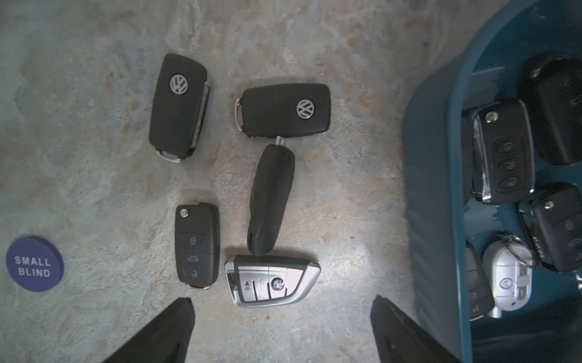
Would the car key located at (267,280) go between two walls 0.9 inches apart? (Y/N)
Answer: N
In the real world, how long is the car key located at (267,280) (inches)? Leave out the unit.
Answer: 2.7
